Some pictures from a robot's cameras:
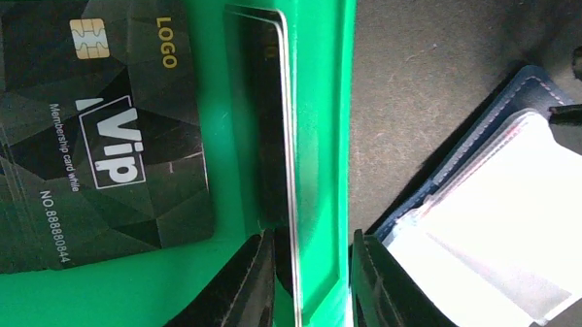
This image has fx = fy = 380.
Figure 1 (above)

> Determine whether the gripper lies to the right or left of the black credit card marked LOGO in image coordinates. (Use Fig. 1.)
Right
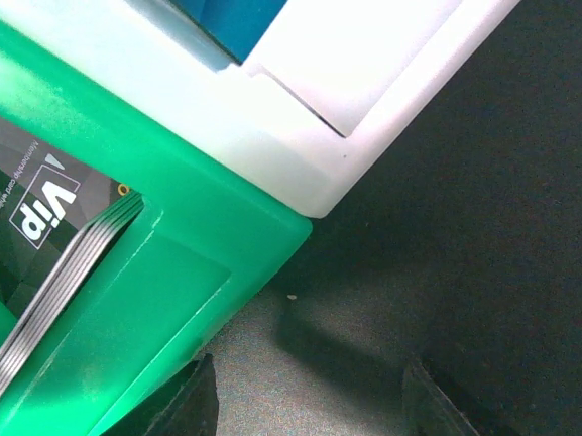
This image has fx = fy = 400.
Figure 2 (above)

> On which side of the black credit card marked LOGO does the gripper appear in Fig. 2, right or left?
Right
